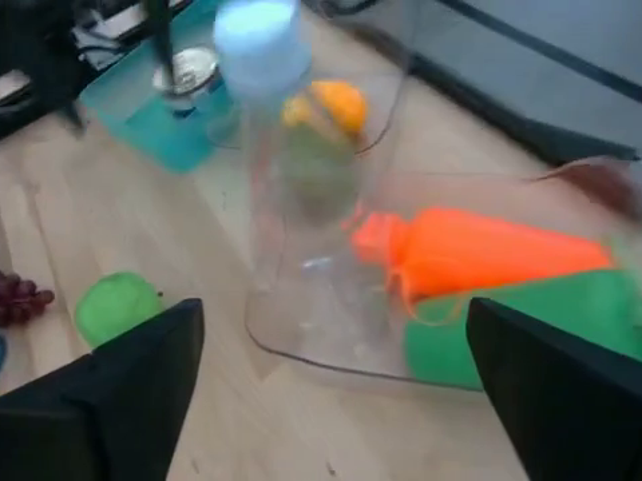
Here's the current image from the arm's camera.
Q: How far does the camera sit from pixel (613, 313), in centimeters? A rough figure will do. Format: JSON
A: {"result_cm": 24}
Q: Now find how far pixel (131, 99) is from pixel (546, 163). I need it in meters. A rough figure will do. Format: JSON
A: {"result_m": 0.52}
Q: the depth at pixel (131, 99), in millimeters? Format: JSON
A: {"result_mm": 585}
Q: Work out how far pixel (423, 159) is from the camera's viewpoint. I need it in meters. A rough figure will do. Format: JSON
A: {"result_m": 0.47}
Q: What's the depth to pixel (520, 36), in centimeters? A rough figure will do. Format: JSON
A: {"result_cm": 57}
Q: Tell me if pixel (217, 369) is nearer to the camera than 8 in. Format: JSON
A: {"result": false}
